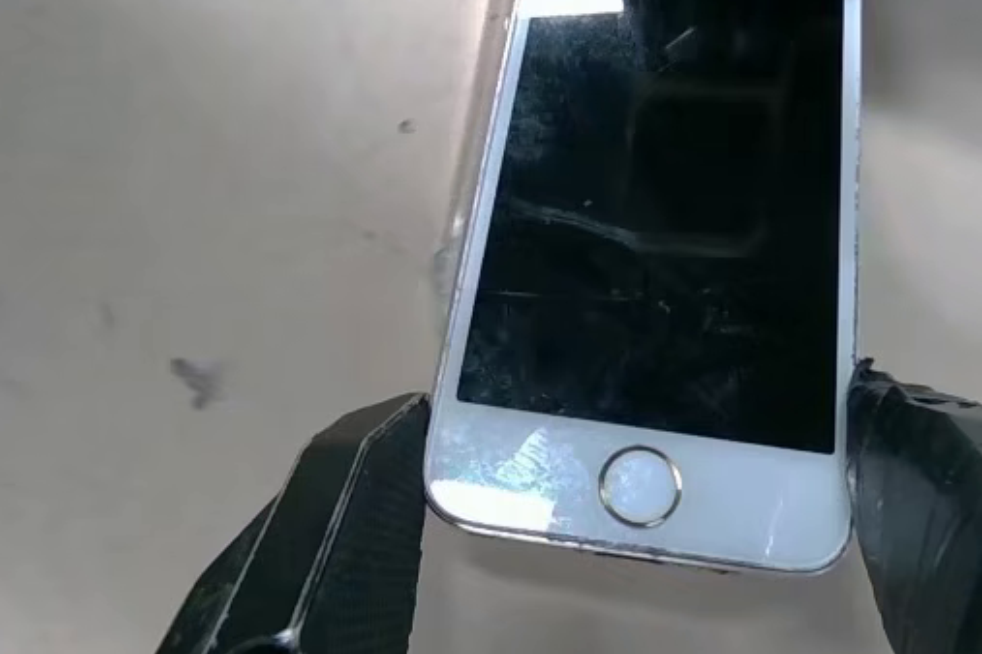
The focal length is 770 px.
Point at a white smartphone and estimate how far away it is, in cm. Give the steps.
Position in the image: (647, 360)
Edges: (472, 219), (855, 232)
Apparent span = sqrt((855 - 472)^2 + (232 - 219)^2) = 383 px
Actual span ≈ 5.3 cm
Depth = focal length * actual span / apparent span = 770 * 5.3 / 383 = 10.7 cm
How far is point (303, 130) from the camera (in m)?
0.118
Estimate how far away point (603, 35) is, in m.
0.110
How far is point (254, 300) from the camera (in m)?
0.112
